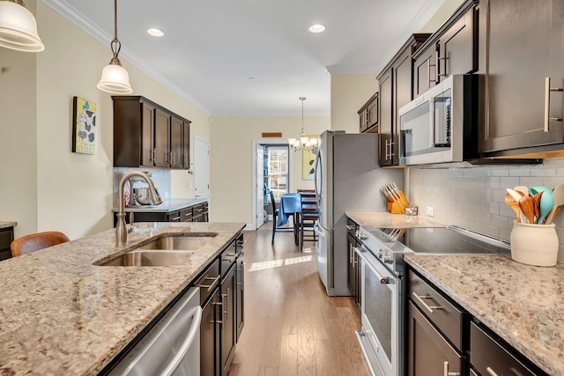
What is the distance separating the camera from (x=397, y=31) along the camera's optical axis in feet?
11.4

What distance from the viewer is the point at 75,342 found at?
73 cm

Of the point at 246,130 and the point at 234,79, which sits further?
the point at 246,130

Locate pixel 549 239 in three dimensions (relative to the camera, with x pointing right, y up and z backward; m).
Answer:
(1.09, -0.21, -1.35)

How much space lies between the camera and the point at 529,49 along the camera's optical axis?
122 cm

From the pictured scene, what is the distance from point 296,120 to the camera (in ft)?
24.8

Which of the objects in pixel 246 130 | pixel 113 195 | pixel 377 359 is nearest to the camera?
pixel 377 359

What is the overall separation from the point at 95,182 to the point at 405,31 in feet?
11.8

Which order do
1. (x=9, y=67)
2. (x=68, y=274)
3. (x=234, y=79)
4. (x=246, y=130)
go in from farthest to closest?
1. (x=246, y=130)
2. (x=234, y=79)
3. (x=9, y=67)
4. (x=68, y=274)

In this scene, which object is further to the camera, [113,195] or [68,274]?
[113,195]

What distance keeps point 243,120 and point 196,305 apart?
21.9 ft

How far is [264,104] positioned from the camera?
22.3 ft

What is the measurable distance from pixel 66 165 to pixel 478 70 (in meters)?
3.24

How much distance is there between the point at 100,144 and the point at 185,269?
2.81 m

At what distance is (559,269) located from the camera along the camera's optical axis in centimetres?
133

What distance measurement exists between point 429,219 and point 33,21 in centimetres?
291

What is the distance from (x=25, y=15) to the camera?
1.39 meters

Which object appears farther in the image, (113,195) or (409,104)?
(113,195)

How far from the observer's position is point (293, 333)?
267 cm

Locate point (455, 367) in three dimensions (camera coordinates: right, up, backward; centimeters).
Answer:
(59, -62, -113)

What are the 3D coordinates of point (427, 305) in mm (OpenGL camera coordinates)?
(607, -488, -1374)

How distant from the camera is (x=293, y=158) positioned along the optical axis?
767cm

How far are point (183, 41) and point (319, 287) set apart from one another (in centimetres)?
316
